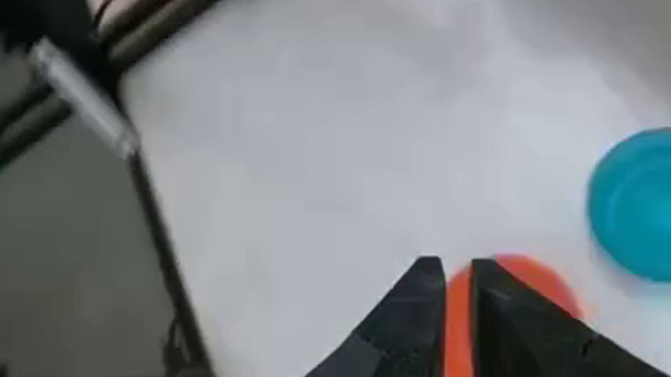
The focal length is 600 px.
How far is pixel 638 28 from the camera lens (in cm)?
51.4

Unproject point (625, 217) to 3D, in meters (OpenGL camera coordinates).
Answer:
(0.240, -0.024, -0.469)

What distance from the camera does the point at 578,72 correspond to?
53.1 cm

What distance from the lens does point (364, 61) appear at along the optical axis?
0.65 meters

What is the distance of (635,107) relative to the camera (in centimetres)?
49.8

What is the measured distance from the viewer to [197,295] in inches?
26.26

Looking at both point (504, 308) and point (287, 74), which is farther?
point (287, 74)

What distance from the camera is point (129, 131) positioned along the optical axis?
0.76 metres

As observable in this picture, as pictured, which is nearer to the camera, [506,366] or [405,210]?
[506,366]

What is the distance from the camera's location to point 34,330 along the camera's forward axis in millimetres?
1714

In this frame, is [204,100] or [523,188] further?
[204,100]

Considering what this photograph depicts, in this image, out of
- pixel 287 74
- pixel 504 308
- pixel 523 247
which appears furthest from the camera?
pixel 287 74

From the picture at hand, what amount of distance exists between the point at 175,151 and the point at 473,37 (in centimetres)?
37.8

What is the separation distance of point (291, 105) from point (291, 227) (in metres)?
0.14

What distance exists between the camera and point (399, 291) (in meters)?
0.09

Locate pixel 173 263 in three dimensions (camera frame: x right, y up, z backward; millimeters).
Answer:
(-179, -84, -694)

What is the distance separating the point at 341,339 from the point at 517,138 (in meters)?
0.25

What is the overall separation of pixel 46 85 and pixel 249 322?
476 millimetres

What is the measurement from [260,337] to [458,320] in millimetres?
211

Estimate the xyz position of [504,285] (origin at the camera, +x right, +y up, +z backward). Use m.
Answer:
(0.026, -0.015, -0.088)

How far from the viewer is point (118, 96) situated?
810mm

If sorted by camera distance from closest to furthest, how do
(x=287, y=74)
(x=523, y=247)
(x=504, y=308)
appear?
(x=504, y=308), (x=523, y=247), (x=287, y=74)

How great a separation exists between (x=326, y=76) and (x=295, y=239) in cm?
18.4
